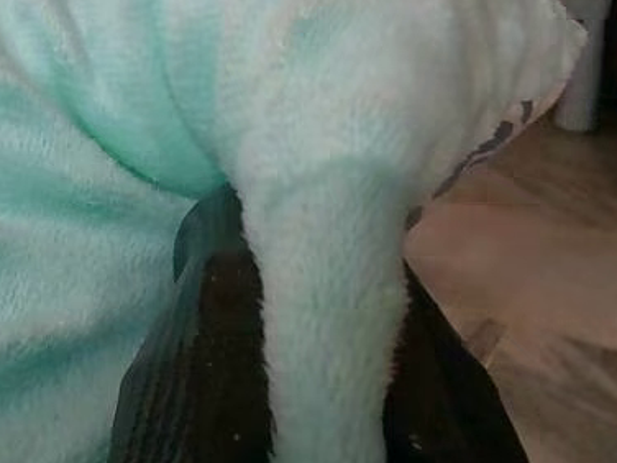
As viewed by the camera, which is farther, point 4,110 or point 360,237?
point 4,110

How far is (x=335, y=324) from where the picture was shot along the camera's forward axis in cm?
6.2

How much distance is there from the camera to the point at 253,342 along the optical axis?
0.207ft

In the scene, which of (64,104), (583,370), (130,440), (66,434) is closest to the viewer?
(130,440)

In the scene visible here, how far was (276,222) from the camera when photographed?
0.066 metres

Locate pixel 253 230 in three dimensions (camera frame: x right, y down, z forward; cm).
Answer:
(-0.6, 0.0, 6.8)

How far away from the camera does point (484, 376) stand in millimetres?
69

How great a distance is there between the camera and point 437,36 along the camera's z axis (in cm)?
7.9

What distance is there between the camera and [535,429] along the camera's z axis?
0.807 meters

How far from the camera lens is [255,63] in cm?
7.9

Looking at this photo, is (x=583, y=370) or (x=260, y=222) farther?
(x=583, y=370)

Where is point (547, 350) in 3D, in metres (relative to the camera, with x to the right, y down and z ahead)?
(0.300, 0.149, 0.906)

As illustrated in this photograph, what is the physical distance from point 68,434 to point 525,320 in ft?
3.044

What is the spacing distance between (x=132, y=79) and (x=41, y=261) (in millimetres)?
30

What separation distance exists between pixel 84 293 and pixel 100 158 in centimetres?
2.2

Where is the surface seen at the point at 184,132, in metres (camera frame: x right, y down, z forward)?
(-0.018, -0.014, 0.094)

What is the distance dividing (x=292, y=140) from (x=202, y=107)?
0.025m

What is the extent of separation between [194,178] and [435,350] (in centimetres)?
4.7

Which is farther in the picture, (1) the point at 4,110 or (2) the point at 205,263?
(1) the point at 4,110

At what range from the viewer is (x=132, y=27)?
0.322 ft

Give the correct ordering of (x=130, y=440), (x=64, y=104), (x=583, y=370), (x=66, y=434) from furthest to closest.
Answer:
1. (x=583, y=370)
2. (x=64, y=104)
3. (x=66, y=434)
4. (x=130, y=440)

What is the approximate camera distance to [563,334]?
930 mm

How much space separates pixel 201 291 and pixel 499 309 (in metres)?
0.941
